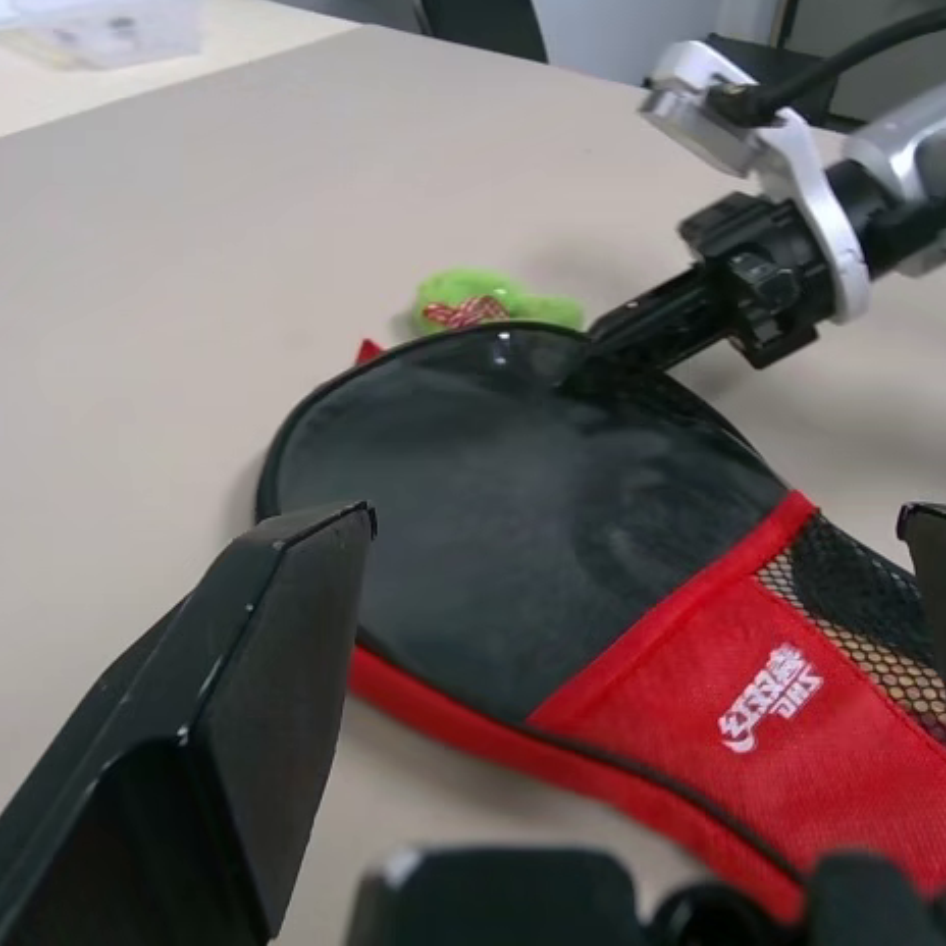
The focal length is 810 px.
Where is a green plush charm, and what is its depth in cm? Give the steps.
Pixel: (459, 298)
Edges: (416, 302), (567, 298)
Size in pixels = √((567 − 416)² + (302 − 298)²) = 151 px
Physical size ≈ 7.3 cm
Depth = focal length × physical size / size in pixels = 810 × 7.3 / 151 = 39.2 cm
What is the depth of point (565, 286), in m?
0.41
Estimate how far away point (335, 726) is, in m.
0.09
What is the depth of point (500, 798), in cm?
20.6
